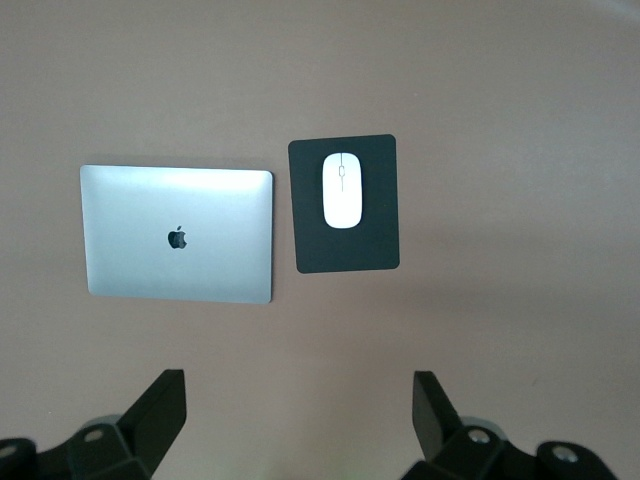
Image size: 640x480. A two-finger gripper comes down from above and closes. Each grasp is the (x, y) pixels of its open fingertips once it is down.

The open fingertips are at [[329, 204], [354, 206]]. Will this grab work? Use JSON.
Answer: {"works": false, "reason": "too_narrow"}

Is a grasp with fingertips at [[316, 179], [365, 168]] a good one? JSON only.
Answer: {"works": true}

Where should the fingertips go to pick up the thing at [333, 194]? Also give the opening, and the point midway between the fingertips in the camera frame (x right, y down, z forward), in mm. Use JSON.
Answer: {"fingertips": [[317, 191], [367, 190]], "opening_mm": 77, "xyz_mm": [29, -81, 597]}

